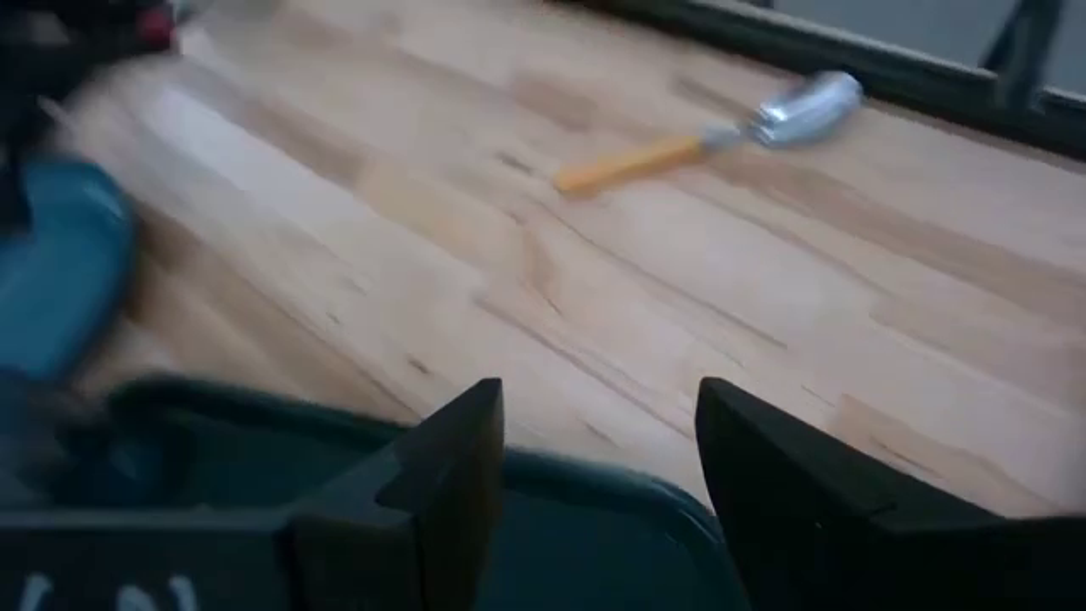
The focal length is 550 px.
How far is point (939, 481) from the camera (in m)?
0.260
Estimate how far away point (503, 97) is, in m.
0.427
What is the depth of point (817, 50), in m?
0.359
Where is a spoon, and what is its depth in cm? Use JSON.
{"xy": [798, 117], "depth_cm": 33.7}
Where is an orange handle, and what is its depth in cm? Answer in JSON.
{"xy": [582, 179], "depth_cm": 37.2}
